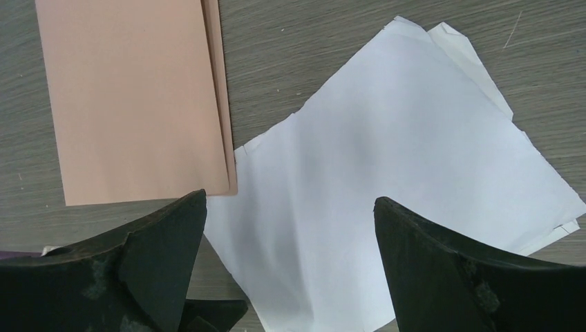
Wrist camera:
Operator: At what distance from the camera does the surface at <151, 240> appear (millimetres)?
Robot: 94 mm
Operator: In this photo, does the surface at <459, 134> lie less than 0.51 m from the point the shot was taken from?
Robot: yes
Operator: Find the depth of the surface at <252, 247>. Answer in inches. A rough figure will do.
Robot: 12 in
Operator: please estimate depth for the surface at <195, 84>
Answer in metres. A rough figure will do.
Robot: 0.32 m
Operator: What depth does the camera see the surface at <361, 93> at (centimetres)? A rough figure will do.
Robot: 27 cm
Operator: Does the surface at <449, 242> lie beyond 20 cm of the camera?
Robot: no
